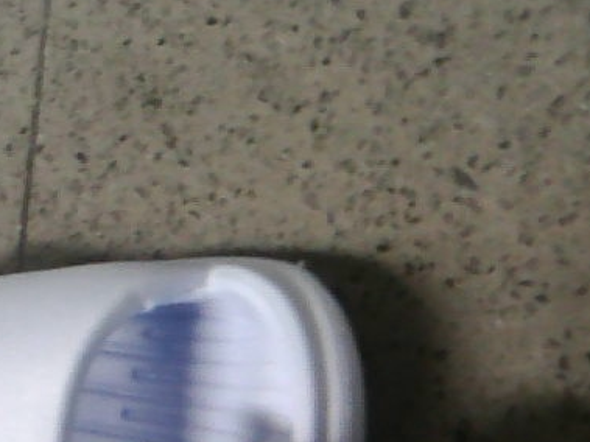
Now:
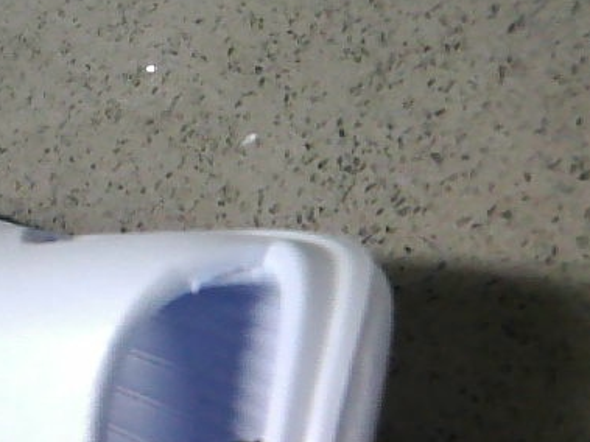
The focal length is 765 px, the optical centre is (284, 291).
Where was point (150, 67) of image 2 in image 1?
out of view
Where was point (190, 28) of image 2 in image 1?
out of view
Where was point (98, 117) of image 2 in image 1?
out of view
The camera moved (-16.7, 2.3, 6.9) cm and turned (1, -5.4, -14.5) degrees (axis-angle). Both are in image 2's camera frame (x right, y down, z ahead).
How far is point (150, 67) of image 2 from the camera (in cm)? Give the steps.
Match in image 1: out of view, so can't triangulate
Depth by eye ~ 27.9 cm
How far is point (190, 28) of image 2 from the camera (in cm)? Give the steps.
Match in image 1: out of view, so can't triangulate
Depth by eye ~ 27.3 cm
